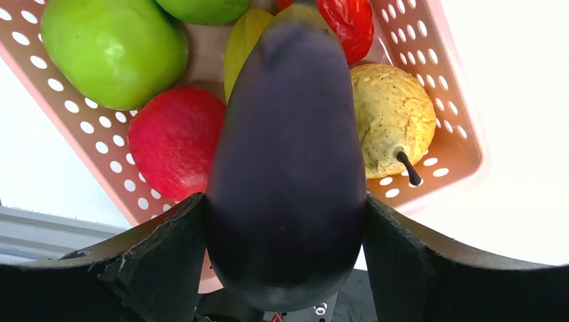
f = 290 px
**Question:** please estimate depth for the crowded red apple at <174, 141>
Report lengths in millimetres. A rough figure will do. Leave out the unit.
**Answer:** 173

**Question:** pixel <294, 257> further from lens than pixel <426, 245>
**Answer:** yep

**Question:** Find the real distance, not the image one, between the pink basket at <463, 134> and the crowded red apple at <174, 141>. Report lengths in millimetres. A rough figure will do. Leave out the unit.
**Answer:** 164

**Question:** How far off is pixel <15, 222> from whoever took this picture? Report lengths in millimetres. A rough figure will do. Leave out the unit.
**Answer:** 311

**Question:** Looking at this photo, what's the depth of the pink basket at <463, 134>? Report lengths in millimetres. A rough figure will do. Leave out the unit.
**Answer:** 155

**Question:** What's the depth of pixel <406, 144> in this frame? Report lengths in millimetres. A rough figure will do. Leave out the unit.
**Answer:** 146

**Question:** How much distance separates the camera from pixel <188, 168>? Report lengths in millimetres. A rough figure will do. Leave out the unit.
**Answer:** 177

**Question:** Please tell me whether pixel <43, 39> or pixel <537, 164> is farther from the camera.
**Answer:** pixel <537, 164>

